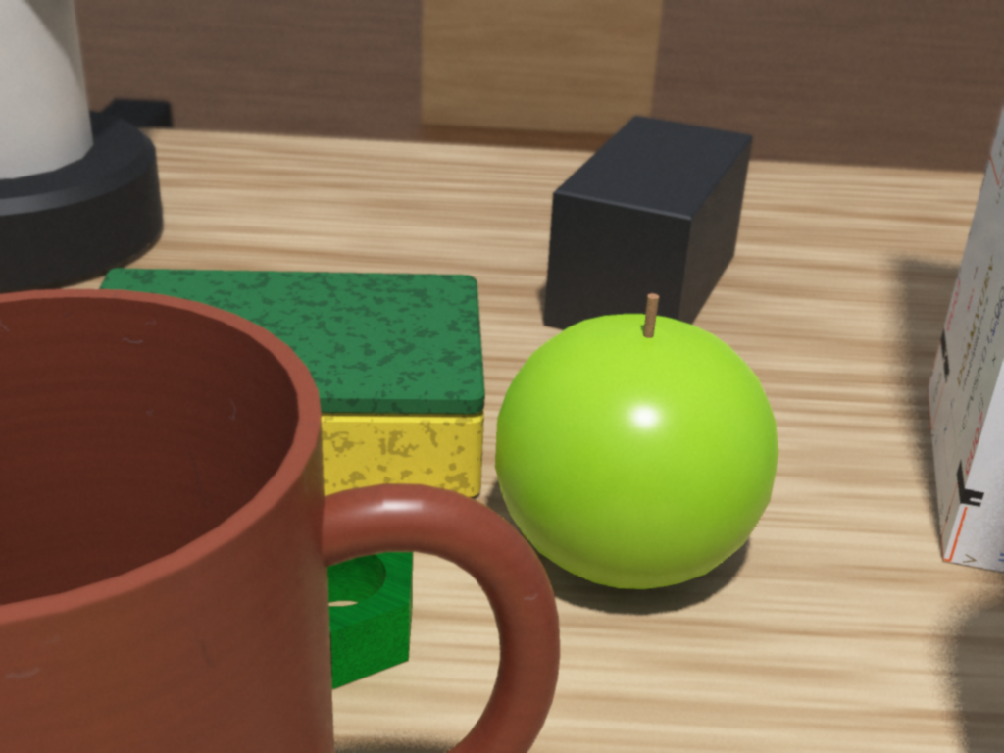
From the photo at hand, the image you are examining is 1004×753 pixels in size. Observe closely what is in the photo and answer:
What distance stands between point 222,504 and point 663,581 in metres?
0.112

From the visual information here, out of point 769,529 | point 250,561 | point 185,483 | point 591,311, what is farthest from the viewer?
point 591,311

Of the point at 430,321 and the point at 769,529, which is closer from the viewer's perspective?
the point at 769,529

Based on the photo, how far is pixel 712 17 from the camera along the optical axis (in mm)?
3564

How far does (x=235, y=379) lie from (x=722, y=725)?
134 mm

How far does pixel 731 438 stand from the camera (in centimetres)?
26.1

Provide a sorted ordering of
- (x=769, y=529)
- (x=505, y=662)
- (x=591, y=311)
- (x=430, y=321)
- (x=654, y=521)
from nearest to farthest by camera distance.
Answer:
(x=505, y=662) → (x=654, y=521) → (x=769, y=529) → (x=430, y=321) → (x=591, y=311)

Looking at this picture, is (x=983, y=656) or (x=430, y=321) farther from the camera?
(x=430, y=321)

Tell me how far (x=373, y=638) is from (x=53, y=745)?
12.4 cm

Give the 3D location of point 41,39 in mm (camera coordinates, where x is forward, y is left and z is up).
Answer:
(398, 154, 113)

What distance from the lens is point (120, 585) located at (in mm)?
133

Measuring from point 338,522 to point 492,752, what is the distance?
0.054m

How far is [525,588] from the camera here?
17.8 cm

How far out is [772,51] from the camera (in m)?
3.260

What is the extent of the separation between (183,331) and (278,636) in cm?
5.9

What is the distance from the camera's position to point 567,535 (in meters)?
0.267

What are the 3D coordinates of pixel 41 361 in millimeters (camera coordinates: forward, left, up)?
(196, 76, 3)

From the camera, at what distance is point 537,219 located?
0.489m

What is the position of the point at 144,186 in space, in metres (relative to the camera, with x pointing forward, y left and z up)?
(0.432, 0.130, 0.069)

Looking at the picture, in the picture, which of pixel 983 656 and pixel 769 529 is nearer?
pixel 983 656

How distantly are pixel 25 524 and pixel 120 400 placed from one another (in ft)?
0.100

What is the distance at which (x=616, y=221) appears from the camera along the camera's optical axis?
0.379 meters

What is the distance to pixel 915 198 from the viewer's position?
527 mm
